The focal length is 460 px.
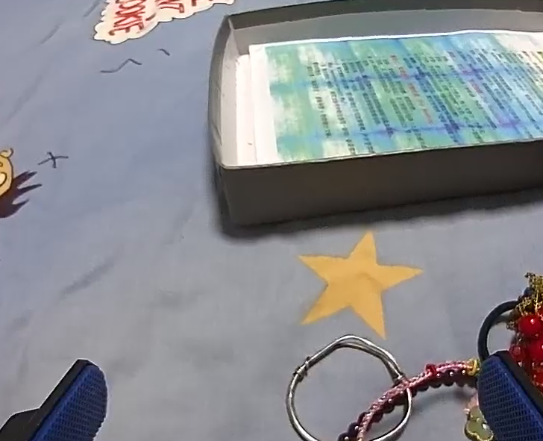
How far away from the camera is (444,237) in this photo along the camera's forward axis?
20.1cm

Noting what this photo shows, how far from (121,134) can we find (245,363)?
0.581 ft

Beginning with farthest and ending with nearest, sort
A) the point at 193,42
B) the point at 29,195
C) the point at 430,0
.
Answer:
the point at 193,42, the point at 430,0, the point at 29,195

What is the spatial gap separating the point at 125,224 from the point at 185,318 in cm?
6.5

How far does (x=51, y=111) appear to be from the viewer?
1.034ft

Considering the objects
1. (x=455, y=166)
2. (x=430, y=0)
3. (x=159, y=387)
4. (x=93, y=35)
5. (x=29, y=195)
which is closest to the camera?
(x=159, y=387)

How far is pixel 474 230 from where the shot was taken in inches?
7.95

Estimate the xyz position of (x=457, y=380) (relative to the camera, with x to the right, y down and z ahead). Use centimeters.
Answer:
(7.5, 6.5, 16.6)

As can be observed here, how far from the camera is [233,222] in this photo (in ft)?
0.716

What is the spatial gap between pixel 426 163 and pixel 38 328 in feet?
0.624

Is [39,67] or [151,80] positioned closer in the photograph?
[151,80]

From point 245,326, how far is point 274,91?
170 millimetres

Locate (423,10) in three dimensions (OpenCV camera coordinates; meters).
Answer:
(0.118, -0.168, 0.323)

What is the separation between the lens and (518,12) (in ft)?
1.052

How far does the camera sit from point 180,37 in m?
0.371

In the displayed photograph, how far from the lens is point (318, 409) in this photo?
16.7cm

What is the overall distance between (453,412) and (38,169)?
0.885 feet

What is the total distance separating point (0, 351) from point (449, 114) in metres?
0.279

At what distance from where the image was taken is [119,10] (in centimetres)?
43.5

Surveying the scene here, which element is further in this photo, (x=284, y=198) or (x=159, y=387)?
(x=284, y=198)

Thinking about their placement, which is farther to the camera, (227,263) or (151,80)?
(151,80)

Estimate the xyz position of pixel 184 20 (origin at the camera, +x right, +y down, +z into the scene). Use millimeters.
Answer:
(-82, -186, 394)

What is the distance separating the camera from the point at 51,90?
336 mm
